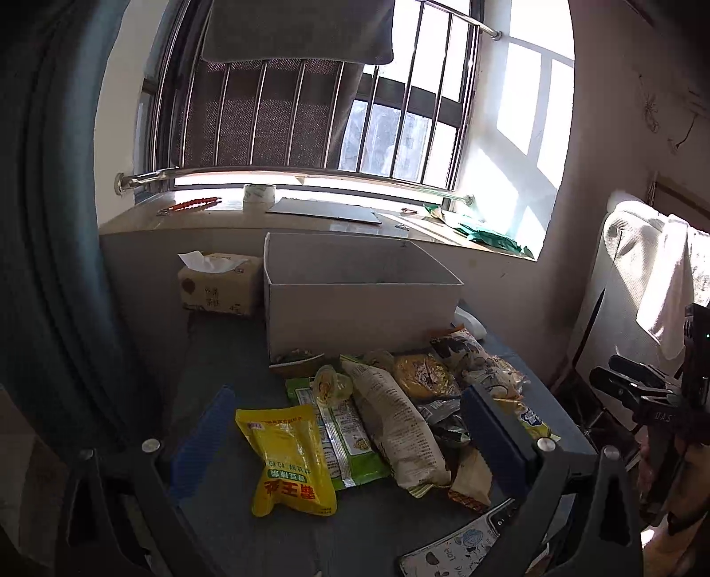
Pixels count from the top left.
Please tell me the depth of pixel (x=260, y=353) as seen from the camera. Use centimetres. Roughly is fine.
37 centimetres.

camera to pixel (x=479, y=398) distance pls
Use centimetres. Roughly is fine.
9 centimetres.

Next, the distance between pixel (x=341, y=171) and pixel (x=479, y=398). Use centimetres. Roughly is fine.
93 centimetres.

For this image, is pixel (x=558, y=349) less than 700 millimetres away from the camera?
No.

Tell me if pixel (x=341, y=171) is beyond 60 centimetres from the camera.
Yes.

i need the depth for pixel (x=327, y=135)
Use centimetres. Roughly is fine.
79 centimetres.

